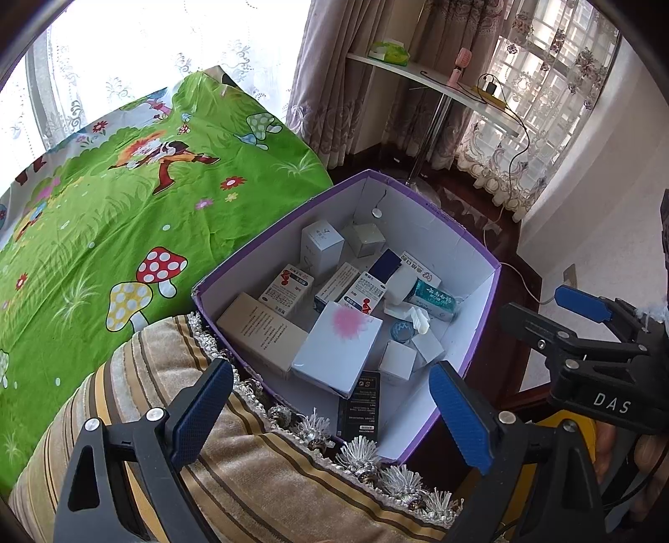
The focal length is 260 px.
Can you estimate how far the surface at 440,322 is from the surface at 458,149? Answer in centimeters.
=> about 149.4 cm
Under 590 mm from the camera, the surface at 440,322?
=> yep
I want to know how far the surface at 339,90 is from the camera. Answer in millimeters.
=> about 804 mm
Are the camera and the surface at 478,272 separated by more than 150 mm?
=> yep
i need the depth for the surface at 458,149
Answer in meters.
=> about 1.332 m
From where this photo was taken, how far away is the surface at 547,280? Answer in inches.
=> about 41.0 in
